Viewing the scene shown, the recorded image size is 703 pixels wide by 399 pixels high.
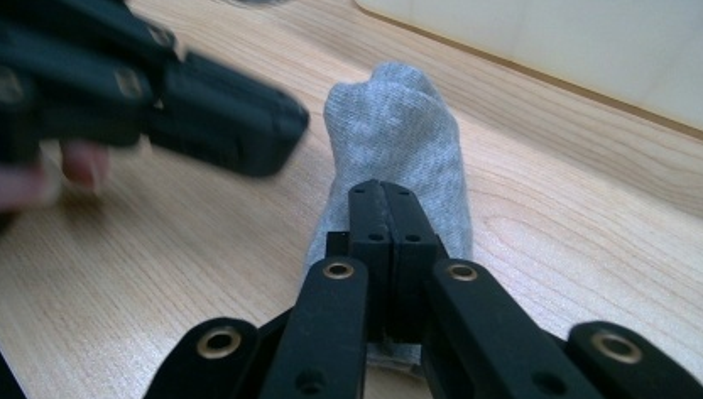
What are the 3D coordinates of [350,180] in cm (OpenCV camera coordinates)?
(0.0, -0.5, 9.4)

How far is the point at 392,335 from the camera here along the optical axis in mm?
77

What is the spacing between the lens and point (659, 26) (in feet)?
0.425

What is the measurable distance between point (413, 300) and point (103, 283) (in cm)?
11.4

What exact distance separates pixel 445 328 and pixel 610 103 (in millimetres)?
153

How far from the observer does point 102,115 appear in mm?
88

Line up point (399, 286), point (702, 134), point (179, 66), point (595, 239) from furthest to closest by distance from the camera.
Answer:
point (702, 134)
point (595, 239)
point (179, 66)
point (399, 286)

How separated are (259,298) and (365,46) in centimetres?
14.5

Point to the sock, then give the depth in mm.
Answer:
(396, 117), 90 mm

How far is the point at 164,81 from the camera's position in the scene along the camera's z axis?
97 millimetres

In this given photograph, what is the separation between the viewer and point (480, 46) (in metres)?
0.181

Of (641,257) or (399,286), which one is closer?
(399,286)

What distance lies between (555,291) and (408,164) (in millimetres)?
67

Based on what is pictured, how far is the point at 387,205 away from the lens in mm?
82

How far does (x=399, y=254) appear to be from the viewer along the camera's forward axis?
2.77 inches

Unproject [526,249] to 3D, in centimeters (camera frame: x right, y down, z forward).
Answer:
(6.0, 1.7, 12.6)

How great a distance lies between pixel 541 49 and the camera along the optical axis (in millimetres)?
162

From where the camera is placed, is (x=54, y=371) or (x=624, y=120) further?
(x=624, y=120)
